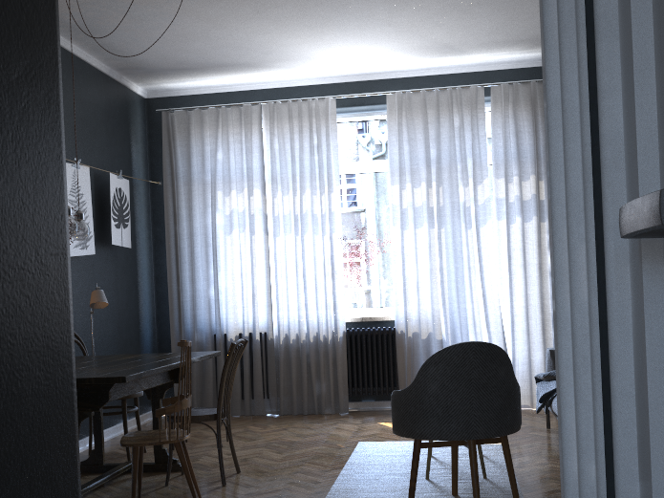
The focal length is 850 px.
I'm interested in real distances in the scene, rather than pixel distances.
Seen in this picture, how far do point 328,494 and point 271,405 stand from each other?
3.14 metres

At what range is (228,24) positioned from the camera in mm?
6110

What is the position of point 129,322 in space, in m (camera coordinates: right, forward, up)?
(-1.73, 7.21, -0.63)

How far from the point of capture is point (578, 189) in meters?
0.80

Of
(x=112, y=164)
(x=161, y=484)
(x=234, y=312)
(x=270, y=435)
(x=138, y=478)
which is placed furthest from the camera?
(x=234, y=312)

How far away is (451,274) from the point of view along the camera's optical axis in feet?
23.9

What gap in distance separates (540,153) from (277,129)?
2.28m

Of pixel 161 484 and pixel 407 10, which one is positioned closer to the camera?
pixel 161 484

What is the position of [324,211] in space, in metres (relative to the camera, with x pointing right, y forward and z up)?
(-0.07, 7.44, 0.32)

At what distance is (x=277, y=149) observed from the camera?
758 centimetres

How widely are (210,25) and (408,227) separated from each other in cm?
240

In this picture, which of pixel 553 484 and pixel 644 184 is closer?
pixel 644 184

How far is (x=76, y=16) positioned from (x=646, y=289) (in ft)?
18.7

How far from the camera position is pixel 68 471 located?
201cm

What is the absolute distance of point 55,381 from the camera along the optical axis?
1.98 metres

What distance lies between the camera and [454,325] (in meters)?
7.26

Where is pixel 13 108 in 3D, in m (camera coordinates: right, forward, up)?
(-0.70, 1.88, 0.31)

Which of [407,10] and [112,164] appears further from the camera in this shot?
[112,164]

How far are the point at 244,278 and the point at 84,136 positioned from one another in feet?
6.16

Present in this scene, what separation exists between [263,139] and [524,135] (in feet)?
7.47

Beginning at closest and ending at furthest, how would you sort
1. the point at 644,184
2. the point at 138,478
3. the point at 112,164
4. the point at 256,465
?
the point at 644,184, the point at 138,478, the point at 256,465, the point at 112,164

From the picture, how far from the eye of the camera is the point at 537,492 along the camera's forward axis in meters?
4.24

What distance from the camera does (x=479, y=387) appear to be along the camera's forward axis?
3.86 metres
